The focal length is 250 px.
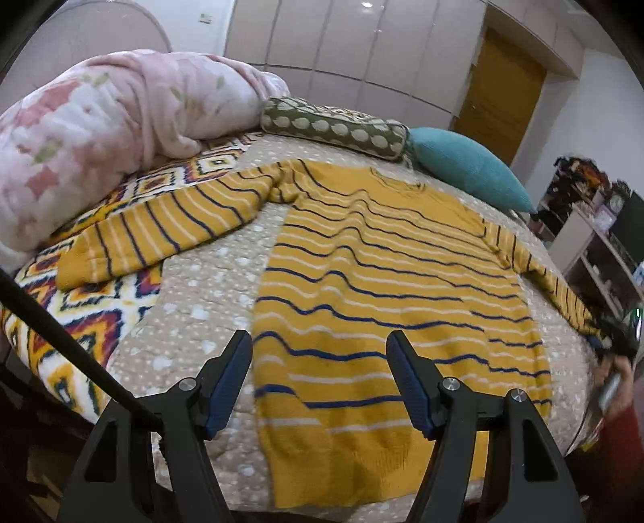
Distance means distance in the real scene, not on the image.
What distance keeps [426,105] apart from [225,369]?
247.9 cm

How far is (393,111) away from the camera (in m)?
1.856

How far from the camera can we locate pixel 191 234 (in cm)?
27.6

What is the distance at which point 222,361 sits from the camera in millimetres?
88

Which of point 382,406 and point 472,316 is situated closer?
point 382,406

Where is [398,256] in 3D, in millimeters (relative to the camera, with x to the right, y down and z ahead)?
(108, -18, 331)

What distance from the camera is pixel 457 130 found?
2185mm

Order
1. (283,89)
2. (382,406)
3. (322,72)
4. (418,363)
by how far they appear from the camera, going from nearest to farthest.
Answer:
(418,363) → (382,406) → (283,89) → (322,72)

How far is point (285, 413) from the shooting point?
0.147m

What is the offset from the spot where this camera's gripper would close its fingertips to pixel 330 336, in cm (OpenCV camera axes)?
(0.9, 2.4, 8.3)

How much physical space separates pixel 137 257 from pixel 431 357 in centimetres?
34.6

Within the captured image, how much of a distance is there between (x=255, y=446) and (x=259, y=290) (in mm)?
147

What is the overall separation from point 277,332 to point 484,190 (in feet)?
2.212

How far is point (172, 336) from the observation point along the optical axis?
0.182 metres

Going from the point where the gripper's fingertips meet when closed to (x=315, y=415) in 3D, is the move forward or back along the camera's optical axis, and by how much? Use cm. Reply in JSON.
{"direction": "forward", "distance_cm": 2.9}

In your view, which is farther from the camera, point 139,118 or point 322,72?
point 322,72

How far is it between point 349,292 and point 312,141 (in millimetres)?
563

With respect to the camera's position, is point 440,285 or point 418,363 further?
point 440,285

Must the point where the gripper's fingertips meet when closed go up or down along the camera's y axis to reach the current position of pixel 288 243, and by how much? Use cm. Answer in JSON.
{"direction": "up", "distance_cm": 6.8}

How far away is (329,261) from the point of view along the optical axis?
0.285m

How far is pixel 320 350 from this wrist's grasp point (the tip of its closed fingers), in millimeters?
80

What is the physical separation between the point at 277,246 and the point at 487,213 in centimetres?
55.3

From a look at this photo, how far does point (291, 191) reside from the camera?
0.393 m

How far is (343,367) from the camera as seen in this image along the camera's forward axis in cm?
19.7

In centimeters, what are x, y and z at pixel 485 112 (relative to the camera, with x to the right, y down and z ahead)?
(191.5, -182.9, 197.5)

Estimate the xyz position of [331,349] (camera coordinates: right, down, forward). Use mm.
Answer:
(9, 68, 206)

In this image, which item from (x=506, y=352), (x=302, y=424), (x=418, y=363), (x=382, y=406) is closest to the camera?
(x=418, y=363)
